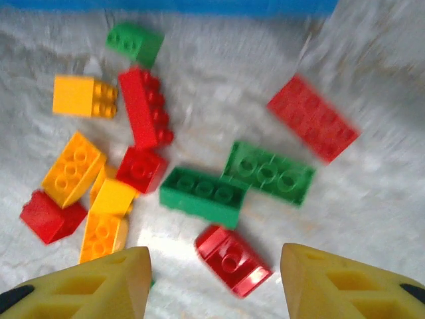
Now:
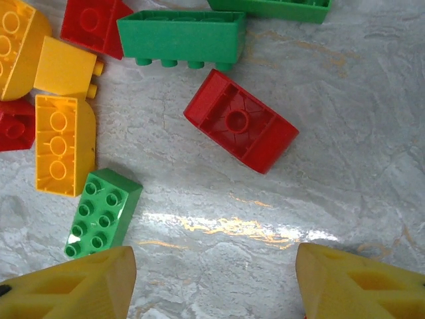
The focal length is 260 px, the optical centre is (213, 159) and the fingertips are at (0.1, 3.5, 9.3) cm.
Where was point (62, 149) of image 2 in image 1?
[102, 250]
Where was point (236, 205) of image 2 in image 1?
[223, 309]
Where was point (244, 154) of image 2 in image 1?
[233, 288]
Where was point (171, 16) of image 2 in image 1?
[195, 179]
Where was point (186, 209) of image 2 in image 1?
[185, 304]
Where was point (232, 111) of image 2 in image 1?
[228, 258]
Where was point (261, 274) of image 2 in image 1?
out of view
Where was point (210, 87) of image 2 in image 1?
[216, 235]
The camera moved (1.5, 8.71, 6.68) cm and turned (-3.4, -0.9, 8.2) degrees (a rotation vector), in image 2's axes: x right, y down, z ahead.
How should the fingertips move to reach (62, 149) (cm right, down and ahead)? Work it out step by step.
In image 1: (102, 250)
Lens distortion: small
Without the rotation = (102, 250) rotated by (3.4, 0.9, -8.2) degrees = (122, 247)
Disparity in y = 247 - 149 = 98 px
Pixels from centre = 247 - 159 = 88 px
Depth = (focal length * move down - pixels from centre * move ahead) / disparity = (260 * 8.71 - 88 * 6.68) / 98 = (2264.6 - 587.84) / 98 = 1676.76 / 98 = 17.1 cm
Right of the camera = (x - centre x) * depth / focal length = (62 - 213) * 17.1 / 260 = -9.9 cm
Down from the camera = (y - centre y) * depth / focal length = (149 - 159) * 17.1 / 260 = -0.7 cm
From the fingertips = (right, down, depth) - fingertips = (-9.9, -0.7, 17.1) - (0.1, 3.5, 9.3) = (-10.0, -4.2, 7.8) cm
Between the fingers? no
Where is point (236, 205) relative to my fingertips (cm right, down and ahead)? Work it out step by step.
In image 1: (223, 309)
Lens distortion: small
Without the rotation = (223, 309) rotated by (3.4, 0.9, -8.2) degrees = (246, 286)
Disparity in y = 286 - 205 = 81 px
Pixels from centre = 286 - 159 = 127 px
Depth = (focal length * move down - pixels from centre * move ahead) / disparity = (260 * 8.71 - 127 * 6.68) / 81 = (2264.6 - 848.36) / 81 = 1416.24 / 81 = 17.5 cm
Right of the camera = (x - centre x) * depth / focal length = (236 - 213) * 17.5 / 260 = 1.5 cm
Down from the camera = (y - centre y) * depth / focal length = (205 - 159) * 17.5 / 260 = 3.1 cm
From the fingertips = (right, down, depth) - fingertips = (1.5, 3.1, 17.5) - (0.1, 3.5, 9.3) = (1.4, -0.4, 8.2) cm
Between the fingers? no
